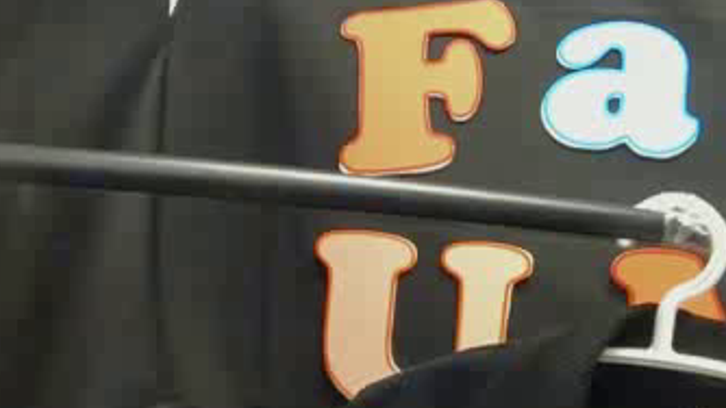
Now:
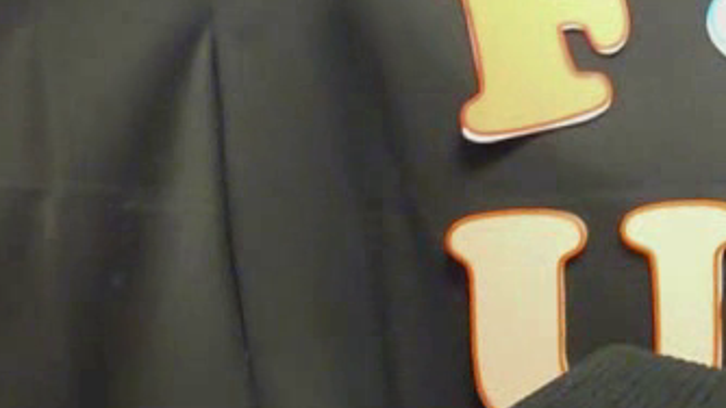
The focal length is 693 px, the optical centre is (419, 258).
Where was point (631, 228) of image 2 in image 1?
[448, 258]
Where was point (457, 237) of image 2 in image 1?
[324, 245]
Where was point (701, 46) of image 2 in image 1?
[532, 123]
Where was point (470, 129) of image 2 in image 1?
[345, 165]
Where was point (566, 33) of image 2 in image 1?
[430, 99]
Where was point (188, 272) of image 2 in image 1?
[113, 249]
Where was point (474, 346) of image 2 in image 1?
[325, 328]
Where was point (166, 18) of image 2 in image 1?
[132, 39]
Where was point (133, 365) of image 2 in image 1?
[64, 317]
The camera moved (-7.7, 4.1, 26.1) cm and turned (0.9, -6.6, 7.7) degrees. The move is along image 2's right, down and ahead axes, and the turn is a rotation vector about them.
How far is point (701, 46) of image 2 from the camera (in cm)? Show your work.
Same point in image 1: (532, 123)
Lens distortion: too large to triangulate
Depth by eye ≈ 77.6 cm
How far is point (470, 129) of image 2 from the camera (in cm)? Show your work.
Same point in image 1: (345, 165)
Lens distortion: too large to triangulate
Depth by eye ≈ 88.0 cm
